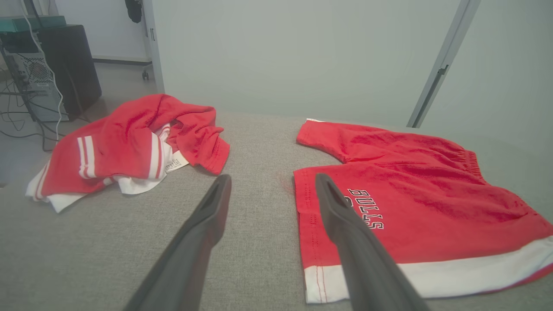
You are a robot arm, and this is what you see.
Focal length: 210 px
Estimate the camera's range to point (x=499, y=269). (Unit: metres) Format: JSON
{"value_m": 0.207}
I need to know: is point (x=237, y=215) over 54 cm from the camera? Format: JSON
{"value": false}
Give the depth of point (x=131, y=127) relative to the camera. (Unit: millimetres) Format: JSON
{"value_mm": 276}
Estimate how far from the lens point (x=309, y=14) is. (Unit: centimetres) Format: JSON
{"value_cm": 62.7}
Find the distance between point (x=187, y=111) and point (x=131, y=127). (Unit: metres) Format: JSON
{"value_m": 0.083}
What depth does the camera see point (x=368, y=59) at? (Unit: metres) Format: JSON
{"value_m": 0.706}
